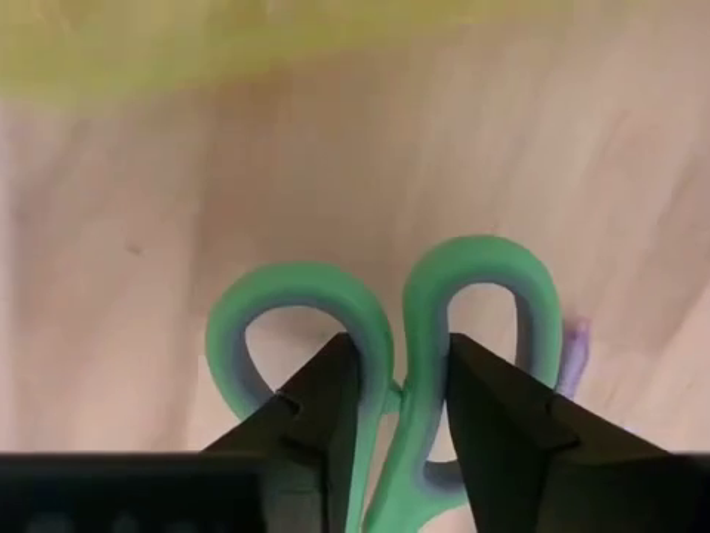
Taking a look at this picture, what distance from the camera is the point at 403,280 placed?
125mm

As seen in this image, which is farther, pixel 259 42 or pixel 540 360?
pixel 540 360

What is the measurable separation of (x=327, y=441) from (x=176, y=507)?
0.027 m

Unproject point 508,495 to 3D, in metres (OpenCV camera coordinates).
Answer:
(0.023, 0.034, 0.071)

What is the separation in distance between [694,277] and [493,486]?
90 mm

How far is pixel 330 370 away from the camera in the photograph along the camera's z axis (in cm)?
8.4

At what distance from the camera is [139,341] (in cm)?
12.8

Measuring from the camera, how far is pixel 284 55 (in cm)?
10.6

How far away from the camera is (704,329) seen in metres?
0.131

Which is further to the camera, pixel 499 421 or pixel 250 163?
pixel 250 163

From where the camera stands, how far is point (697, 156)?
11.5cm

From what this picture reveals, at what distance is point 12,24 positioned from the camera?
102 mm

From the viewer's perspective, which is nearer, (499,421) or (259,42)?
(499,421)

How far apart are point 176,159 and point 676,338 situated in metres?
0.141

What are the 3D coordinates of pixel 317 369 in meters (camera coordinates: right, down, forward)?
(-0.007, 0.018, 0.085)

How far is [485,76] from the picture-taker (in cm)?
10.8

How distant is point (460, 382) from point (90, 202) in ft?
0.312
